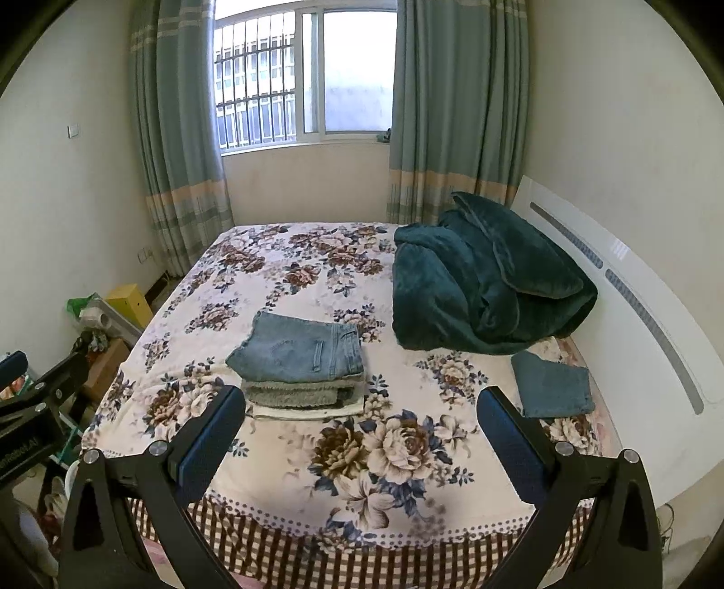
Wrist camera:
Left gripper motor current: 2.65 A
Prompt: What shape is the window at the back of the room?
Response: Rectangular

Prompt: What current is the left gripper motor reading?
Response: The left gripper motor current reads 2.65 A.

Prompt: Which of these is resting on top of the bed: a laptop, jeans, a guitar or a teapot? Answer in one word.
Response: Jeans

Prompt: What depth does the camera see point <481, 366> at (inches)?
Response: 34.0 inches

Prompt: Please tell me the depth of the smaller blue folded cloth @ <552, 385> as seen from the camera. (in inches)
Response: 29.5 inches

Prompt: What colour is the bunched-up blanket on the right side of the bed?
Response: The blanket is dark teal green.

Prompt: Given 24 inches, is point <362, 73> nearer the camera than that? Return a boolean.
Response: False

